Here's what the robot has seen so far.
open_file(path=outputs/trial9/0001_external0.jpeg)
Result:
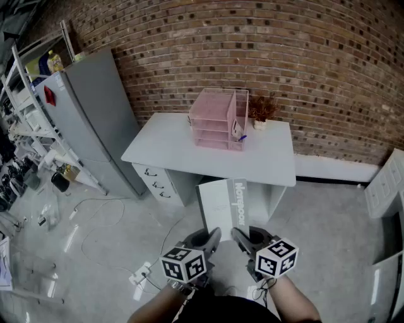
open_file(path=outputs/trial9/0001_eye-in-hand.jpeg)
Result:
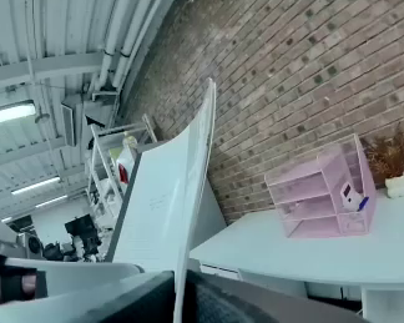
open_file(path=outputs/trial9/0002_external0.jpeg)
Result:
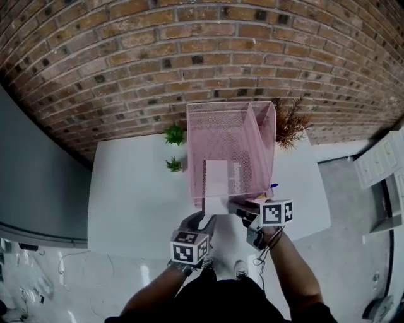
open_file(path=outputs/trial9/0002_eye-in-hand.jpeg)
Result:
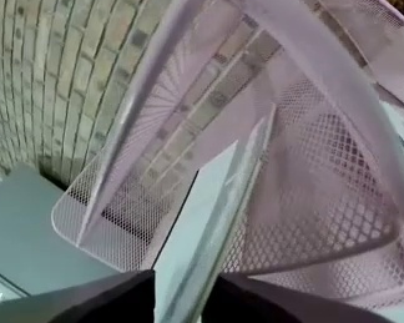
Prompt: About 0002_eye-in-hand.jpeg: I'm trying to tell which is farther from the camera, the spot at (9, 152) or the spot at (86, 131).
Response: the spot at (9, 152)

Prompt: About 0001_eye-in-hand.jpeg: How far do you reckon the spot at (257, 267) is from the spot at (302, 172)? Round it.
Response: 39 cm

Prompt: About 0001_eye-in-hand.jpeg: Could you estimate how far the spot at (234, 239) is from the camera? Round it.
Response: 96 cm

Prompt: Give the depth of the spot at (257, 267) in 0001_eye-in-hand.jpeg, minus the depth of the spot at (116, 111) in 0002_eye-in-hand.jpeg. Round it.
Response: 10 cm

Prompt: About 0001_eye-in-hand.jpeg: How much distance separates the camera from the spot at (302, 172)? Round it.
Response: 68 cm

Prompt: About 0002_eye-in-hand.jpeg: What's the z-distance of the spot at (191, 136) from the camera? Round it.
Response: 52 cm

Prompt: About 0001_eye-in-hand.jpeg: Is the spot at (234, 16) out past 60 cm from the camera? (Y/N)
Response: Y

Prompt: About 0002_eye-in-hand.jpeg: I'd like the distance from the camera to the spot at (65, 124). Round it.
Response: 58 cm

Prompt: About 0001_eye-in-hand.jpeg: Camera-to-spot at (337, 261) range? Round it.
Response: 45 cm

